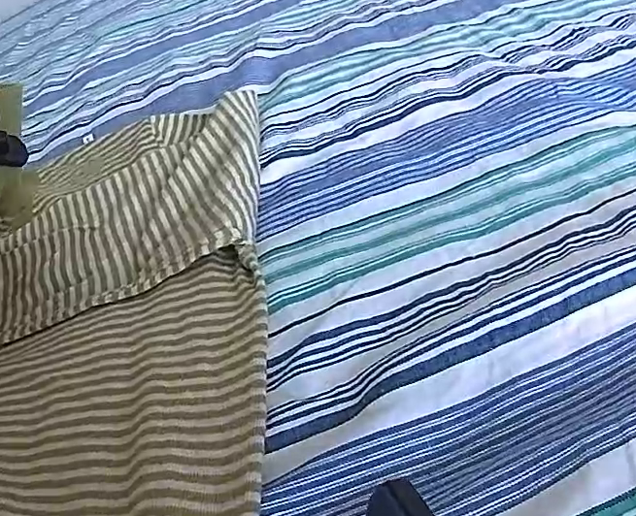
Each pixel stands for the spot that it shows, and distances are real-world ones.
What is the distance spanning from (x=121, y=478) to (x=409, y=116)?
0.921 feet

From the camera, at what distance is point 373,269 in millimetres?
278

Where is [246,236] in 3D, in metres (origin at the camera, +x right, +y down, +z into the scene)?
(-0.037, -0.011, 0.310)

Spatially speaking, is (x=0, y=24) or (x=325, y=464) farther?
(x=0, y=24)

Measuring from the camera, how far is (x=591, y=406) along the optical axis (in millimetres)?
189

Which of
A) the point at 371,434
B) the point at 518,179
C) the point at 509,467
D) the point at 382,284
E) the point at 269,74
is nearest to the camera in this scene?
the point at 509,467

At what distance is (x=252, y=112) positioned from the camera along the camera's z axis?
407 millimetres

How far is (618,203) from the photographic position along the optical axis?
0.271 metres

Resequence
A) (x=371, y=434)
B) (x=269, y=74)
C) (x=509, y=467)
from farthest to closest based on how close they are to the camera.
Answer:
(x=269, y=74) > (x=371, y=434) > (x=509, y=467)

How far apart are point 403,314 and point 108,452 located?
13.5cm

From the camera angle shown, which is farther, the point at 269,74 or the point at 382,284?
the point at 269,74

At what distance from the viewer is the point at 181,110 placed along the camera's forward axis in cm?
48.1

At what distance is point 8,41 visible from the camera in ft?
3.616

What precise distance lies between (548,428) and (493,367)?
3.4 centimetres

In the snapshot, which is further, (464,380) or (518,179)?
(518,179)

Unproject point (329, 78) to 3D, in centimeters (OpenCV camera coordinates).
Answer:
(1.4, -14.1, 45.7)

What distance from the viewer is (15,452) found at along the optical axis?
0.759ft

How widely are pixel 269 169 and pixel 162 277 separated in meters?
0.105

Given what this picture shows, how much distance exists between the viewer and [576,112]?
344 mm

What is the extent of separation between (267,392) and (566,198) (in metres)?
0.177

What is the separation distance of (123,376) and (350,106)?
0.822ft

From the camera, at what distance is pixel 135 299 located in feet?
1.003

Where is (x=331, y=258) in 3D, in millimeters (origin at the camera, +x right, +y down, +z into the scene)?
(7, 0, 291)
